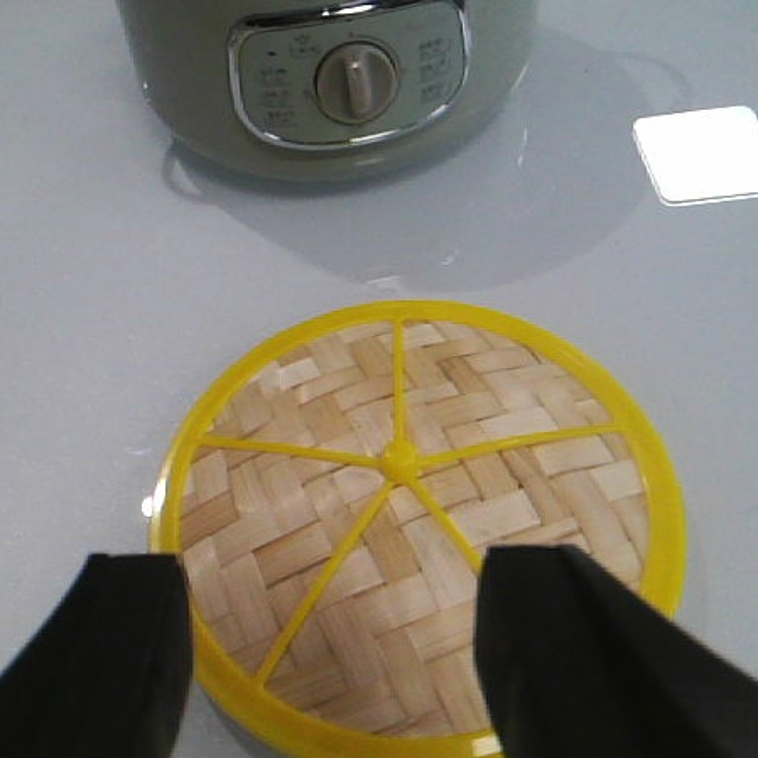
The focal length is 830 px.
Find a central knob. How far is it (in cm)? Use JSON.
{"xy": [357, 83], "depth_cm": 40.9}
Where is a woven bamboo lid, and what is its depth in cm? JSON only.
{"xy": [390, 439], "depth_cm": 35.0}
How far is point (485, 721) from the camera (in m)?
0.298
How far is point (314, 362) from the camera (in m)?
0.394
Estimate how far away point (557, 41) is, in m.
0.559
